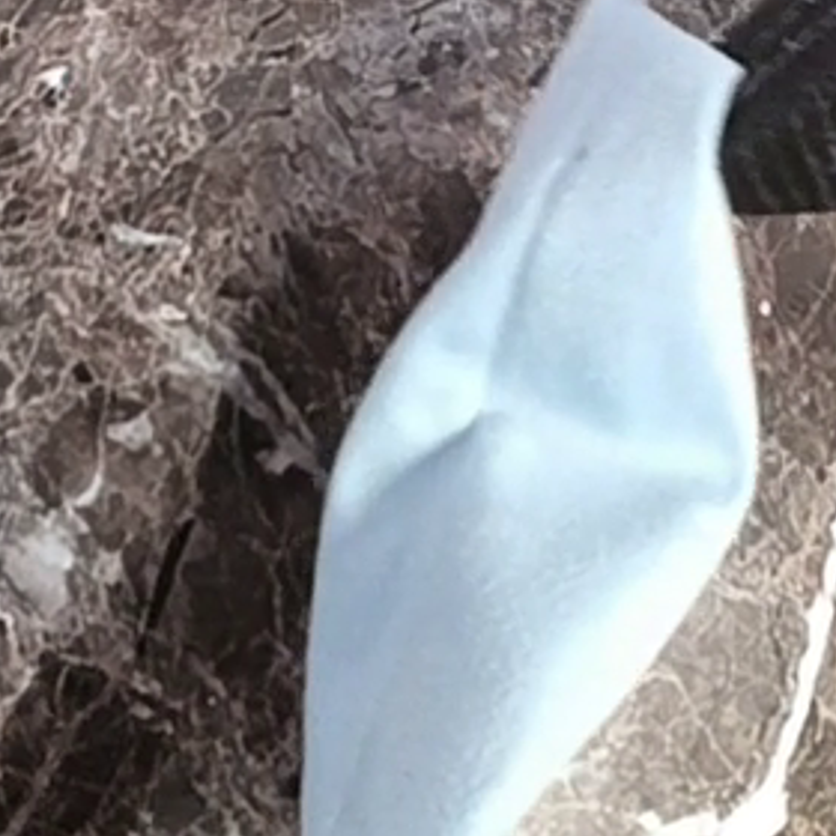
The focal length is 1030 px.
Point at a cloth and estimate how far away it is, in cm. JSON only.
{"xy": [547, 458], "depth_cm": 12.1}
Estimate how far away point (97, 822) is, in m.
0.138
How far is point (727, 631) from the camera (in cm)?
17.7
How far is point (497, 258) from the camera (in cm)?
13.0
